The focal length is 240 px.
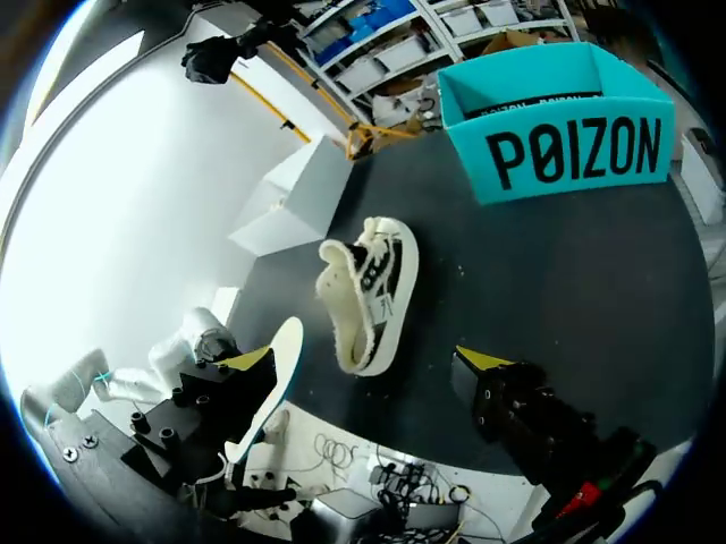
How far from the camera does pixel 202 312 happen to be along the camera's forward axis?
46.7 centimetres

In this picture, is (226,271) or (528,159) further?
(226,271)

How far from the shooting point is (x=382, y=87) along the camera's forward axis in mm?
1979

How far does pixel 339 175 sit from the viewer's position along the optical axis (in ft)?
2.13

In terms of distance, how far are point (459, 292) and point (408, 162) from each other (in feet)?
1.20

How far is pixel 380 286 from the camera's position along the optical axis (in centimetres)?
32.3

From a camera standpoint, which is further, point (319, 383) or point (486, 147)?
point (319, 383)

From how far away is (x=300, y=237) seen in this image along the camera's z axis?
0.61 metres

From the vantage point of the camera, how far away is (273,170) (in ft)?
2.63

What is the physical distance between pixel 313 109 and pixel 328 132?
290 millimetres

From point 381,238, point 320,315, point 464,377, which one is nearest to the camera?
point 464,377

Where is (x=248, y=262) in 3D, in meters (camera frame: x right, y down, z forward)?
(-0.827, -0.046, 1.575)

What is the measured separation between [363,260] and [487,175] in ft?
0.72

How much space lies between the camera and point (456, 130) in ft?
0.82

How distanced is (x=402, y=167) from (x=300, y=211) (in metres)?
0.27

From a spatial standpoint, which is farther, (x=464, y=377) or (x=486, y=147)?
(x=486, y=147)

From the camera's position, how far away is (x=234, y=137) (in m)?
1.44

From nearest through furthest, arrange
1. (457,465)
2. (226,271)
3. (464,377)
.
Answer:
(464,377)
(457,465)
(226,271)

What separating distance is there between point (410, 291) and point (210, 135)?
184.2cm

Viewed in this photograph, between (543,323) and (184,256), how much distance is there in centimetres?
170.1

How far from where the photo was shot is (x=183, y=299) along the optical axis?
3.936 feet

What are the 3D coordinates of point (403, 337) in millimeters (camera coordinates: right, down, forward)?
(55, 99, 334)

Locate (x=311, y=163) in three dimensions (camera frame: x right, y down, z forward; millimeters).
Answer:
(-138, -271, 568)
